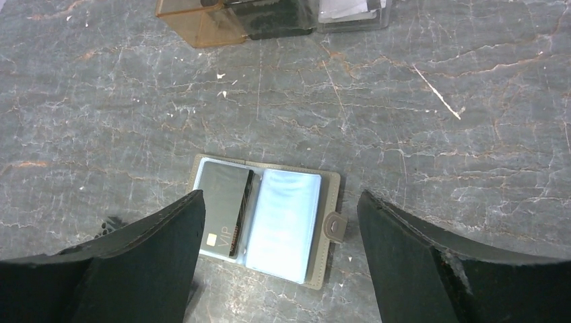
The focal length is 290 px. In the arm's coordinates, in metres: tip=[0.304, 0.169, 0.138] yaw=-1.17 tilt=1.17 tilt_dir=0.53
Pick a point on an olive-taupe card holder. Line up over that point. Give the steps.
Olive-taupe card holder: pixel (330, 223)
Going straight down, the gripper lands at: (321, 215)
Error right in the picture ≈ 0.012 m
Error up in the picture ≈ -0.010 m
Picture right, in the arm's axes = (cos(yaw), sin(yaw)) = (cos(-1.17), sin(-1.17)) = (0.390, -0.921)
Picture up, in the arm's axes = (-sin(yaw), cos(yaw)) = (0.921, 0.390)
Move = error right × picture right + error up × picture up = 0.012 × (0.390, -0.921) + (-0.010) × (0.921, 0.390) = (-0.005, -0.015) m
Goal = tip + move = (0.304, 0.169) + (-0.005, -0.015) = (0.299, 0.154) m
Distance to move = √((-0.005)² + (-0.015)²) = 0.016 m
Already lined up (within 0.02 m)? 0.016 < 0.02, so yes
